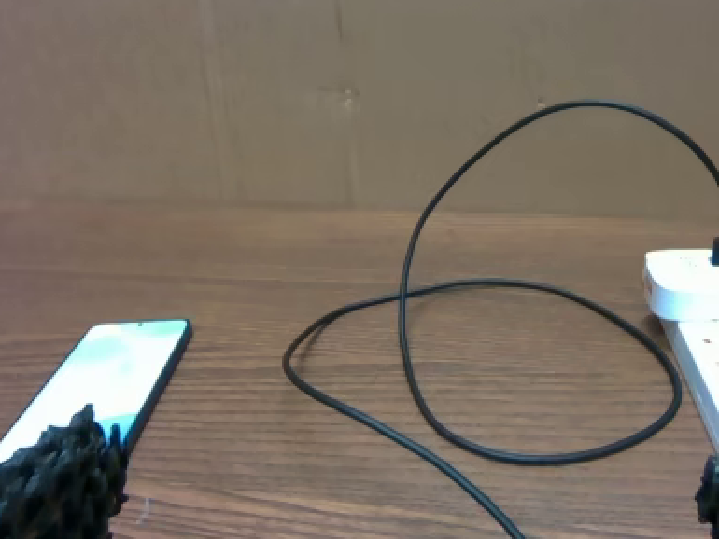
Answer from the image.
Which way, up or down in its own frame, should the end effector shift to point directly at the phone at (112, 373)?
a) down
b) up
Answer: a
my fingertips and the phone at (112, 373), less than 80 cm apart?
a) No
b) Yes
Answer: b
